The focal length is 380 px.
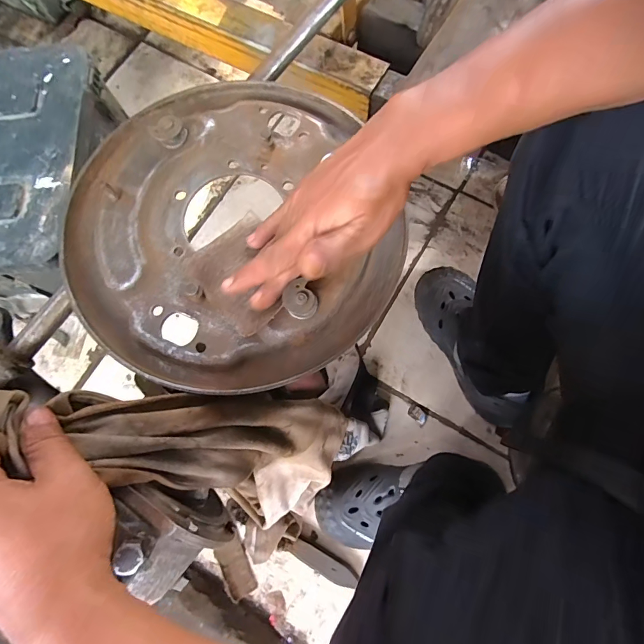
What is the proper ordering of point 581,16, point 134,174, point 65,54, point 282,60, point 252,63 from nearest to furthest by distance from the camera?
point 581,16 < point 134,174 < point 282,60 < point 65,54 < point 252,63

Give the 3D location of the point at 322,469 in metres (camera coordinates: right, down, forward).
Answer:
(0.000, 0.181, 0.460)

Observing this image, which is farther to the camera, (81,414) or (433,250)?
(433,250)

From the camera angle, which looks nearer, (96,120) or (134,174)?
(134,174)

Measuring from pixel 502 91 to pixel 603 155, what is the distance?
0.315 ft

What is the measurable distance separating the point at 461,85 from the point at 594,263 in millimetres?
180

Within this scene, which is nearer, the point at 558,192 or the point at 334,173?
the point at 334,173

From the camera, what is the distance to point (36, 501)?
8.03 inches

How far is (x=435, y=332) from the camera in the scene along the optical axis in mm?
644

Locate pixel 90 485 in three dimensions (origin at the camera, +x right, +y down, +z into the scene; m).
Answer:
(-0.139, 0.098, 0.225)

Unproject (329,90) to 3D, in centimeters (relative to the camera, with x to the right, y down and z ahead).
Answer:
(1.3, -39.0, 63.3)

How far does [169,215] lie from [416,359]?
46.8 centimetres

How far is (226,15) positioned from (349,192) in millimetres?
622

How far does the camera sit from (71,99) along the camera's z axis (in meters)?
0.56

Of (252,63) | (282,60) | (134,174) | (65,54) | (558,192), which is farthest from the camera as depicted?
(252,63)

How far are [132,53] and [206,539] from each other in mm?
970

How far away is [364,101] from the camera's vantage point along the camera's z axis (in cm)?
62.0

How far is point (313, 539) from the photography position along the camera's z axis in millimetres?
591

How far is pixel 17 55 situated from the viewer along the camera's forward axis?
1.879 feet

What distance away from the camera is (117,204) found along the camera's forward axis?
0.33 m

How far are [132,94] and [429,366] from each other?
2.685 feet

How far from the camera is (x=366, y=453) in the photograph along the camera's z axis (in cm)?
62.1

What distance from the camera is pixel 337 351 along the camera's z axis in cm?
31.9
